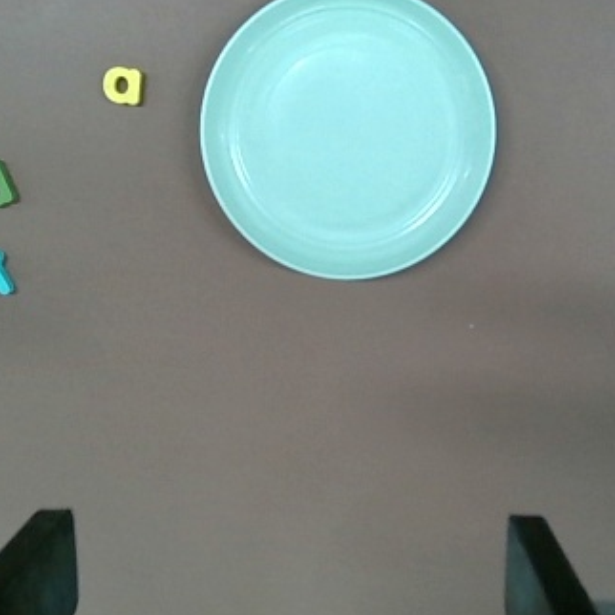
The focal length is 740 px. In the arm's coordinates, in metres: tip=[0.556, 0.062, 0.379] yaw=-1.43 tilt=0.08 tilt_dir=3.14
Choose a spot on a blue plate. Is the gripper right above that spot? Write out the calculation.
Blue plate: pixel (348, 107)
Where the gripper would land: (332, 245)
Gap right in the image ≈ 0.013 m
Gap up in the image ≈ 0.096 m
Image right, in the arm's axes = (cos(yaw), sin(yaw)) = (cos(-1.43), sin(-1.43)) = (0.140, -0.990)
Image up, in the arm's axes = (-sin(yaw), cos(yaw)) = (0.990, 0.140)
Move = gap right × image right + gap up × image up = 0.013 × (0.140, -0.990) + 0.096 × (0.990, 0.140) = (0.097, 0.001) m
Goal = tip + move = (0.556, 0.062) + (0.097, 0.001) = (0.653, 0.063) m
Distance to move = √(0.097² + 0.001²) = 0.097 m
Lined up (within 0.02 m)? 0.097 ≥ 0.02, so no
